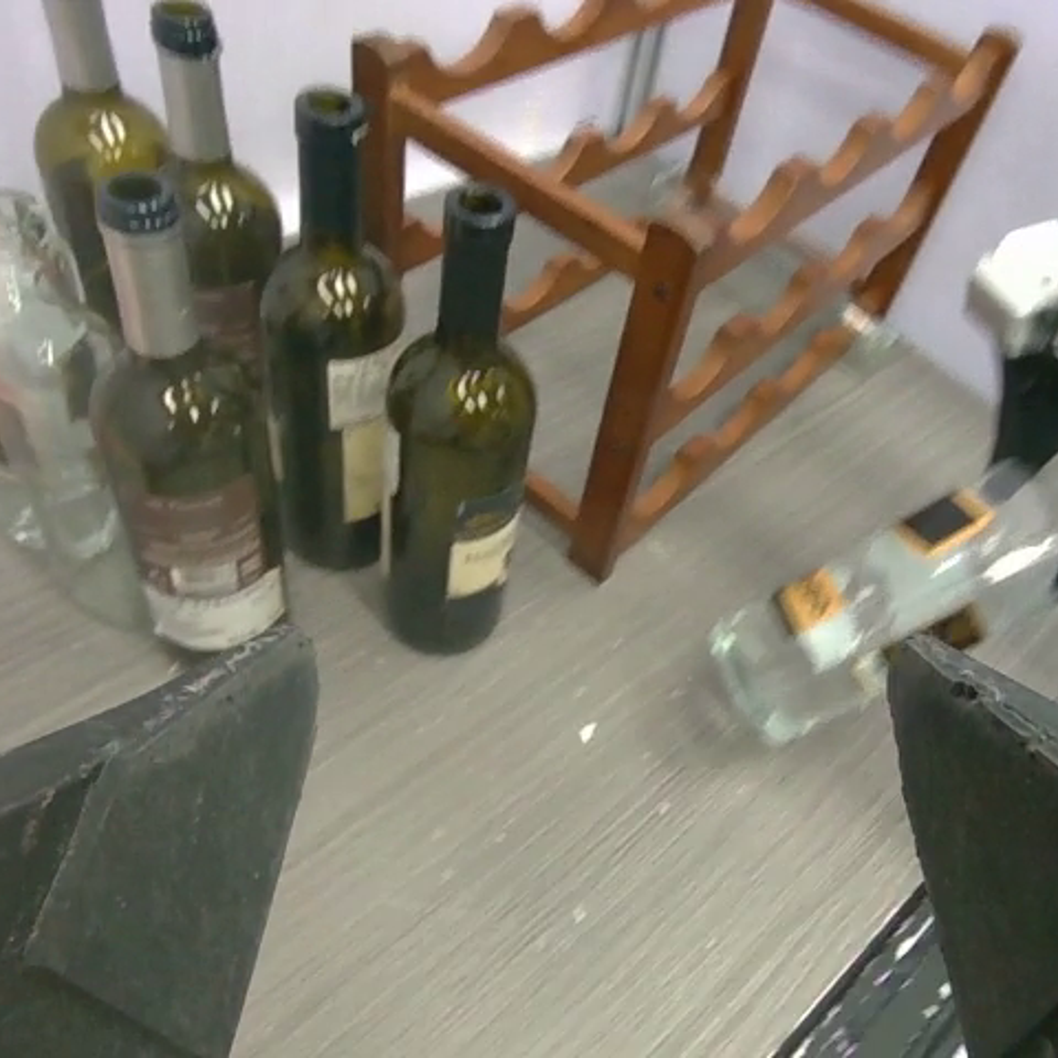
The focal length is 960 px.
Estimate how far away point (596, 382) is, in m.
0.762
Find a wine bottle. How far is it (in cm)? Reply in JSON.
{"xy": [463, 397], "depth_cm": 43.6}
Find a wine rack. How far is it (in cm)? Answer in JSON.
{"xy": [677, 247], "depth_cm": 44.4}
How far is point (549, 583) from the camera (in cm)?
63.0
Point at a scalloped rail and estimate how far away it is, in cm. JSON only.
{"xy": [516, 45], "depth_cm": 57.3}
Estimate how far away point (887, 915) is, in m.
0.528
